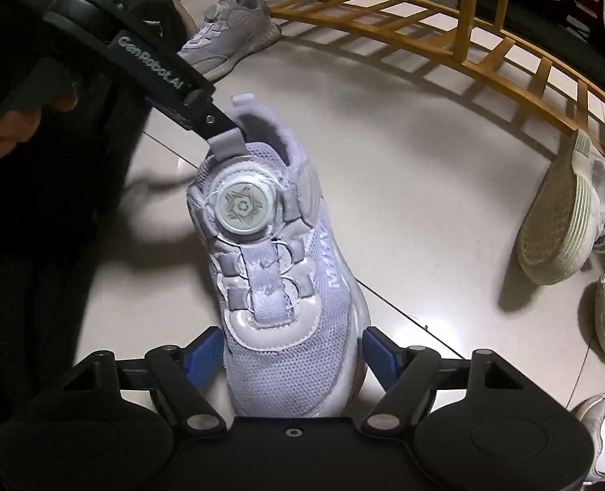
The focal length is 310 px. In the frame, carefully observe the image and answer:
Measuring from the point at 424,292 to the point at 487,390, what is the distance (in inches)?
5.82

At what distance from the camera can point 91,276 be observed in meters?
0.239

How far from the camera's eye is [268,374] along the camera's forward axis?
0.124 metres

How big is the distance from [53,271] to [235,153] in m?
0.187

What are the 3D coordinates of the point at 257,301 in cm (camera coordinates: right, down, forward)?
(-2.0, 2.4, 13.0)

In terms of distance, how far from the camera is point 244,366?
12.7cm

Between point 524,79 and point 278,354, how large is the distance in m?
0.521

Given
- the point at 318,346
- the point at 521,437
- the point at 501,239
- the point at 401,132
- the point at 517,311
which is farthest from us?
the point at 401,132

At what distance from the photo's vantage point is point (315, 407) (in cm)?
12.3

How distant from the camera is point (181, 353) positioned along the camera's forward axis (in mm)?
99

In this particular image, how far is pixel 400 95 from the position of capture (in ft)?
1.026

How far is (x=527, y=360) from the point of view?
16.8 cm

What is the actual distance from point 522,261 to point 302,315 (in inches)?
6.63

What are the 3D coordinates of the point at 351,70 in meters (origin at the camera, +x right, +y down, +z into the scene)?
(0.063, -0.225, 0.347)

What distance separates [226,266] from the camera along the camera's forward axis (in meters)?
0.142

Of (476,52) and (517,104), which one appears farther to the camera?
(476,52)

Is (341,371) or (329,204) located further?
(329,204)

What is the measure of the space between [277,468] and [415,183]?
24.8cm

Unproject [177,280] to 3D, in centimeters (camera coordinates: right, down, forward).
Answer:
(-9.8, 2.7, 22.7)

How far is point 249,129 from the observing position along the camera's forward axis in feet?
0.534

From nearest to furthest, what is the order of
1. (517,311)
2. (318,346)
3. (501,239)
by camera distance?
(318,346) < (517,311) < (501,239)

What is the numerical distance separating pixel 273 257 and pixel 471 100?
0.330 m
